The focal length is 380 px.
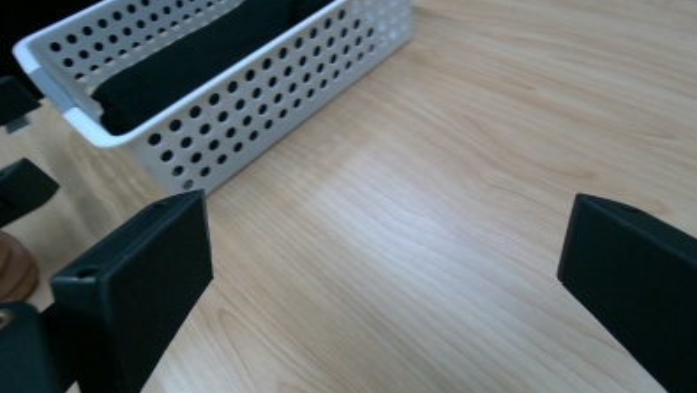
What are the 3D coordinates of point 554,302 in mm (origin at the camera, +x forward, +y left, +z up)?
(206, -111, -57)

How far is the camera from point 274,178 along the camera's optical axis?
292 millimetres

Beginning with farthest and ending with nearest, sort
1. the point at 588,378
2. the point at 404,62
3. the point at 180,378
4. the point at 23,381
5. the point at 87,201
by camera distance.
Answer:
the point at 404,62, the point at 87,201, the point at 180,378, the point at 588,378, the point at 23,381

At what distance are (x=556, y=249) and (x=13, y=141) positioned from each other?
489 millimetres

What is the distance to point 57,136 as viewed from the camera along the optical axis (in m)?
0.372

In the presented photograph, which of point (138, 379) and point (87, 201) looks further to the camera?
point (87, 201)

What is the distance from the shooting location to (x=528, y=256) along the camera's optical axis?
8.84 inches

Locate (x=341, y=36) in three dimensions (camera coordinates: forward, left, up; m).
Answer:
(0.306, 0.006, 0.129)

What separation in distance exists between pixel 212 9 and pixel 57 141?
0.208 m

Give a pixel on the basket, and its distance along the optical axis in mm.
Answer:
(263, 92), 275 mm

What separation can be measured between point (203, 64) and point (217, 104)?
11.1 cm

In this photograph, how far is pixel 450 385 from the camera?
0.190m

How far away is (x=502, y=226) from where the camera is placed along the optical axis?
0.782 ft

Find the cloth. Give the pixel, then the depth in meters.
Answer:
[210,39], 0.368 meters

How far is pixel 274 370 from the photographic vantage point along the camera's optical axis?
206 millimetres

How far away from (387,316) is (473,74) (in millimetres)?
226

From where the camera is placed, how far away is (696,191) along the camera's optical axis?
234 mm

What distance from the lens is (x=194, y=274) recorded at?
0.276 feet
